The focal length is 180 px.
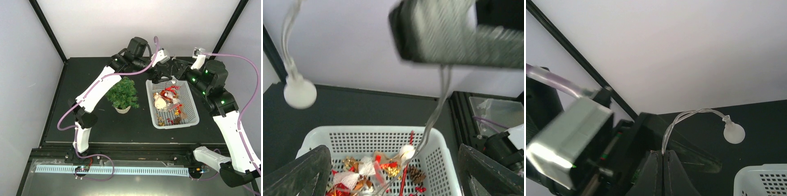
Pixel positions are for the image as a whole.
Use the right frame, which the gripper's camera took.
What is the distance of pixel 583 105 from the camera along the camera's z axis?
0.101 m

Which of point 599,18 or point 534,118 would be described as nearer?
point 534,118

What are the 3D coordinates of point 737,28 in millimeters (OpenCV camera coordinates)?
(229, -195, 488)

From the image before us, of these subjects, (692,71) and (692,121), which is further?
(692,121)

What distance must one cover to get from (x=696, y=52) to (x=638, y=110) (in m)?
0.550

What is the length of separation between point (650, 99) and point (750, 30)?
548 millimetres

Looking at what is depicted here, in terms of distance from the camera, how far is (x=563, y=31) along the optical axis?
79.8 cm

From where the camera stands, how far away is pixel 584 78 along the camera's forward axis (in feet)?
2.889

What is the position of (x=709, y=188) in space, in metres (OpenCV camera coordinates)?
(0.161, 0.272, 0.522)

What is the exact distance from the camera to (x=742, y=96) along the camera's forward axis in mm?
650

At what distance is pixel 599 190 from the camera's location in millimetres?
139

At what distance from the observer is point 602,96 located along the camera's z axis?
114mm

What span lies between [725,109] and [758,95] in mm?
135

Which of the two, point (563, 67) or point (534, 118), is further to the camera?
point (563, 67)

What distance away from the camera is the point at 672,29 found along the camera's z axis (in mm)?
574

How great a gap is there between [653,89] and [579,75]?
37.4 cm

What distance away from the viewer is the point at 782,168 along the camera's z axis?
1.180 ft
